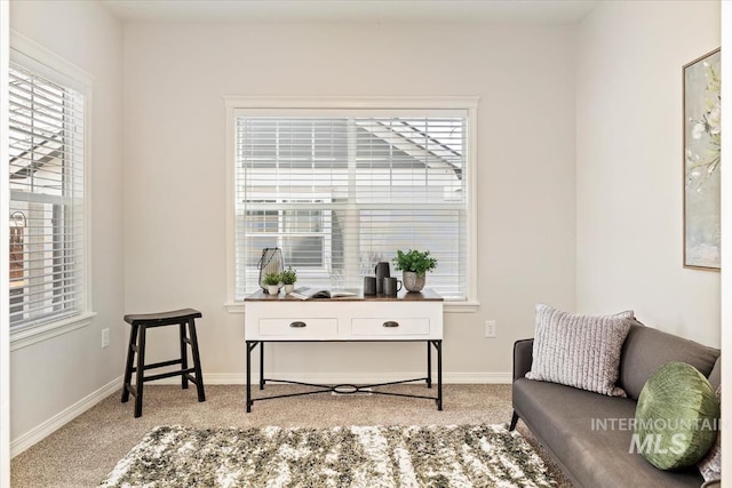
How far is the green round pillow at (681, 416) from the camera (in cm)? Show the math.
Edges: (676, 362), (676, 470)
Physical size ≈ 34.1 cm
Apparent size = 470 - 362 = 108 px
Focal length ≈ 480 px
Depth = focal length × physical size / apparent size = 480 × 34.1 / 108 = 151.6 cm
